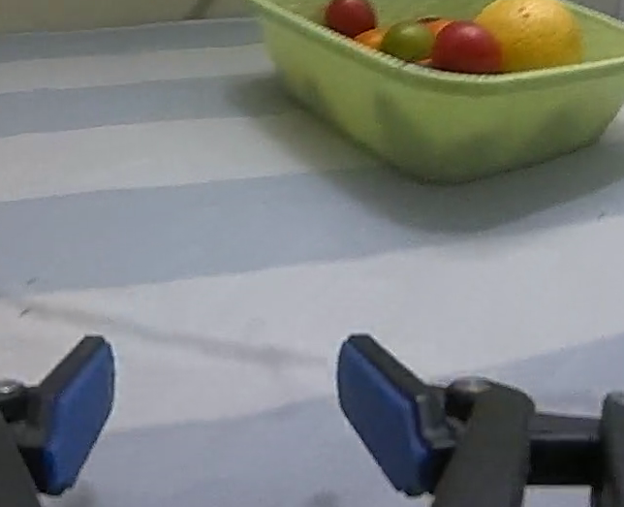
<question>depth of pixel (478, 119)
Measure in centimeters. Use a full sentence.</question>
<answer>The distance between the lens and pixel (478, 119) is 27.2 cm.</answer>
<question>Is the large yellow fruit @ (531, 31) less than 70 cm away from where the picture was taken?</question>
<answer>yes</answer>
<question>please estimate depth for pixel (350, 178)
Measure in centimeters. Use a full sentence.</question>
<answer>Seen from the camera, pixel (350, 178) lies at a depth of 30.0 cm.</answer>
<question>I need to know if pixel (296, 127) is closer than 50 cm to the camera.</question>
<answer>yes</answer>
<question>Which is at a greater distance from the camera, pixel (210, 28) or pixel (479, 174)? Use a full sentence.</question>
<answer>Of the two, pixel (210, 28) and pixel (479, 174), the farther is pixel (210, 28).</answer>
<question>Estimate the camera's range to pixel (462, 25). Measure in centimeters. Use a full sentence.</question>
<answer>The depth of pixel (462, 25) is 28.2 cm.</answer>
<question>What's the spatial distance between the large yellow fruit @ (531, 31) and pixel (462, 25)? Measure in centimeters. Use a full sentence.</question>
<answer>Measured point to point, the large yellow fruit @ (531, 31) and pixel (462, 25) are 3.6 cm apart.</answer>
<question>In this photo, does pixel (597, 216) lie less than 55 cm from the point the shot was taken from?</question>
<answer>yes</answer>
